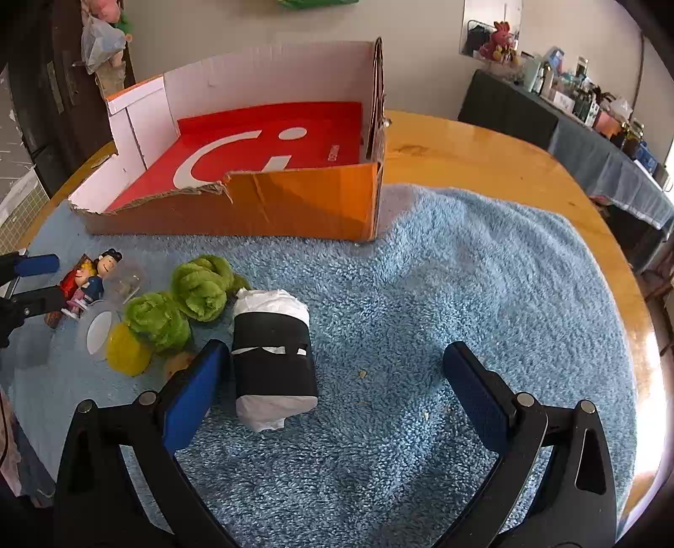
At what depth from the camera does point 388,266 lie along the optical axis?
137 millimetres

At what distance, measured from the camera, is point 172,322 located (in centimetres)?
9.4

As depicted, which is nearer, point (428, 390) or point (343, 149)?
point (428, 390)

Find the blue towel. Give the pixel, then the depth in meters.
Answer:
(463,295), 0.124 meters

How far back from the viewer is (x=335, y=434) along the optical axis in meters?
0.087

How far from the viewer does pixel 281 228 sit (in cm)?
14.1

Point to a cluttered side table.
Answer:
(590, 110)

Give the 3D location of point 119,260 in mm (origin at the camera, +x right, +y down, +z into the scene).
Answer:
(-150, -6, 135)

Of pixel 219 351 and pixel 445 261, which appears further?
pixel 445 261

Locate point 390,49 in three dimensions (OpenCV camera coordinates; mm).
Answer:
(225, -894, 757)

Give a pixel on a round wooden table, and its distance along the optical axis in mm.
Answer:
(484, 152), 251 mm

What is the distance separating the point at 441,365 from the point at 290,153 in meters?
0.207

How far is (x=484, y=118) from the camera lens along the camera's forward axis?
2.432 feet

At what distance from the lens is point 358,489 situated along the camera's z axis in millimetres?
73

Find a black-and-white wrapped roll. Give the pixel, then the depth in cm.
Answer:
(274,358), 8.8 cm

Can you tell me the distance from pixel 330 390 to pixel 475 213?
0.501ft

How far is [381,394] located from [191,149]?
307 mm

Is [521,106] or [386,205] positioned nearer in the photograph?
[386,205]

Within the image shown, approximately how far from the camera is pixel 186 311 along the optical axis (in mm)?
100

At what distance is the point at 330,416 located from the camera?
3.63 inches

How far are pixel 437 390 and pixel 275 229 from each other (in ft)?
0.382

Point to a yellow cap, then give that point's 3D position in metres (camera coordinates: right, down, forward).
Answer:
[126, 350], at (-0.106, 0.041, 0.096)
